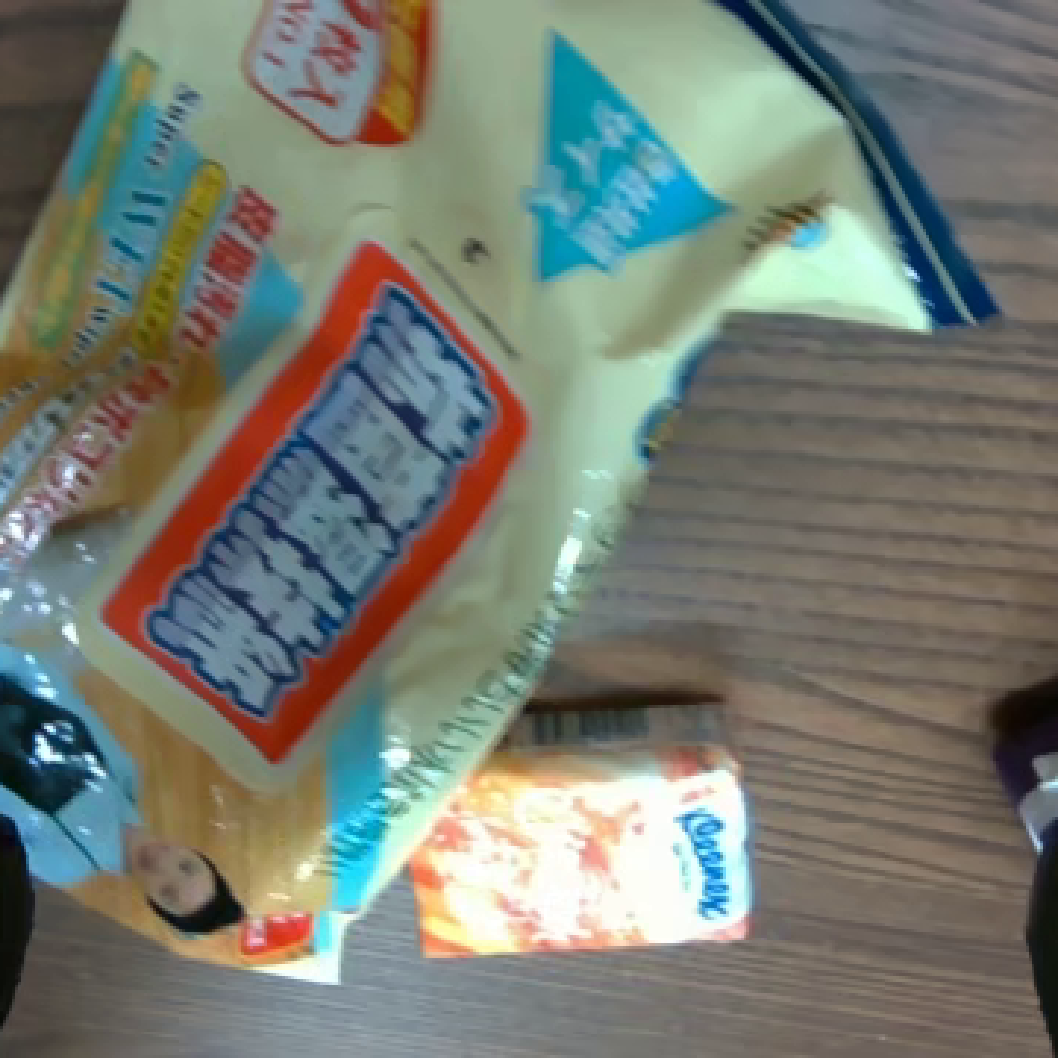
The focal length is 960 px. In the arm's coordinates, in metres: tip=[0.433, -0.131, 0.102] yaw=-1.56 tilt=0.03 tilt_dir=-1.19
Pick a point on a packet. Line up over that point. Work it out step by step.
Packet: at (583, 853)
Going straight down, the gripper lands at: (496, 469)
Offset right in the picture ≈ 0.018 m
Offset up in the picture ≈ -0.076 m
Picture right, in the arm's axes = (cos(yaw), sin(yaw)) = (cos(-1.56), sin(-1.56)) = (0.011, -1.000)
Picture up, in the arm's axes = (-sin(yaw), cos(yaw)) = (1.000, 0.011)
Move = offset right × picture right + offset up × picture up = 0.018 × (0.011, -1.000) + (-0.076) × (1.000, 0.011) = (-0.076, -0.019) m
Target = tip + move = (0.433, -0.131) + (-0.076, -0.019) = (0.357, -0.150) m
Length of the move = √((-0.076)² + (-0.019)²) = 0.078 m
Lined up to begin with (within 0.02 m)? 0.078 ≥ 0.02, so no
